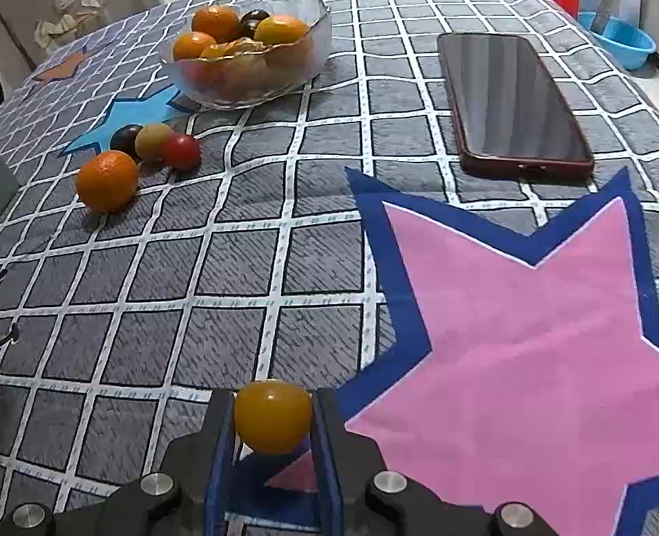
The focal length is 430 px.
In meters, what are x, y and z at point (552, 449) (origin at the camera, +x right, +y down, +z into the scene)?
(0.077, 0.058, 0.119)

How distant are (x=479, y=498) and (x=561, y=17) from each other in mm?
391

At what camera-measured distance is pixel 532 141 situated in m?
0.200

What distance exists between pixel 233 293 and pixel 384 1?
14.47 inches

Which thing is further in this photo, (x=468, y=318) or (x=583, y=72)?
(x=583, y=72)

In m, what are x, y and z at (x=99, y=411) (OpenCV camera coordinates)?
(-0.095, 0.060, 0.152)

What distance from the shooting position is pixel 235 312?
0.566ft

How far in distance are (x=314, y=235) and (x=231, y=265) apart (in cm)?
4.0

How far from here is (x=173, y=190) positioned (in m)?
0.229

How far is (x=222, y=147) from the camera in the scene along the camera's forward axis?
0.796 feet

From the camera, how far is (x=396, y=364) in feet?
0.486

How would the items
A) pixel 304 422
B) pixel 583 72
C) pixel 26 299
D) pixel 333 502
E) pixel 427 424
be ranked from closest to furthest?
pixel 333 502 → pixel 304 422 → pixel 427 424 → pixel 26 299 → pixel 583 72

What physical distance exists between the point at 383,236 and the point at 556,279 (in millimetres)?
77

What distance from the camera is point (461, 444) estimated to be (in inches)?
5.00

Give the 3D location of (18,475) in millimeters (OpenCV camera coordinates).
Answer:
(-136, 92, 135)

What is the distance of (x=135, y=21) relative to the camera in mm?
529

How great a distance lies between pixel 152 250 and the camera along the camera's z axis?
0.204m

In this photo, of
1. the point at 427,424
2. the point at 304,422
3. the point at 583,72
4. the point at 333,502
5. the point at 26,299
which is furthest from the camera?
the point at 583,72

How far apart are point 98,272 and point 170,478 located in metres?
0.167

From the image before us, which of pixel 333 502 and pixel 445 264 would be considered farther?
pixel 445 264

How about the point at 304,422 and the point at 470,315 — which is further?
the point at 470,315

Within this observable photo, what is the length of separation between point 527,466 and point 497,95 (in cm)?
20.4

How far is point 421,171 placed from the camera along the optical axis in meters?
0.206
